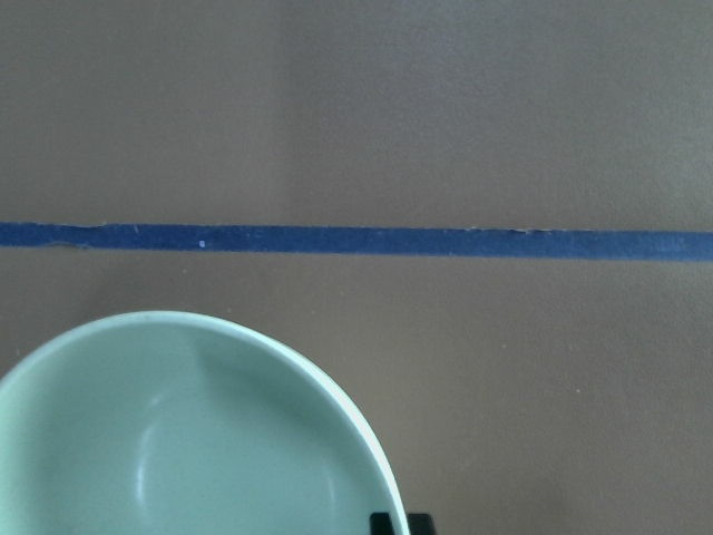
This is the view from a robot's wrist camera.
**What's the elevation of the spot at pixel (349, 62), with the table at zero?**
roughly 0 mm

